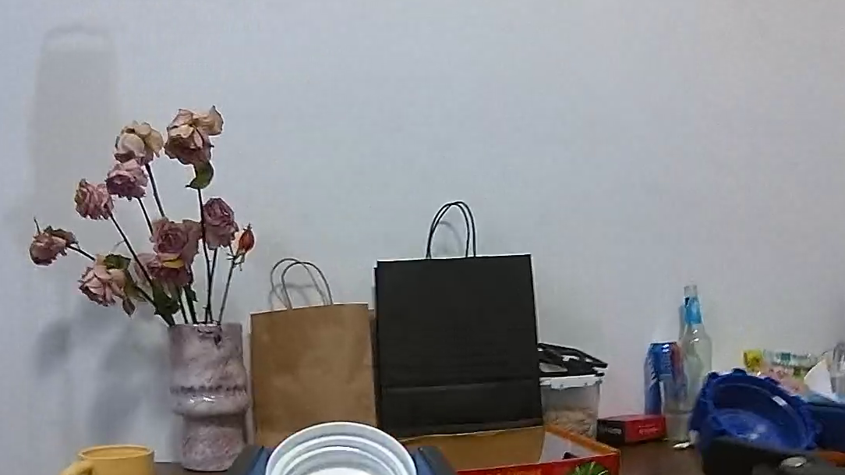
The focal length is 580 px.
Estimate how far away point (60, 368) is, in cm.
103.6
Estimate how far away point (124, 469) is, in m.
0.626
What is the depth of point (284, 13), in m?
1.044
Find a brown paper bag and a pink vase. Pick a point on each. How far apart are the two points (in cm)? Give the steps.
Brown paper bag: at (309, 353), depth ~ 95.0 cm
Pink vase: at (210, 371), depth ~ 89.3 cm
Difference across the image ~ 15.5 cm
Depth difference = 95.0 - 89.3 = 5.7 cm
Total distance = sqrt(difference across the image**2 + depth difference**2) = sqrt(15.5**2 + 5.7**2) = 16.5 cm
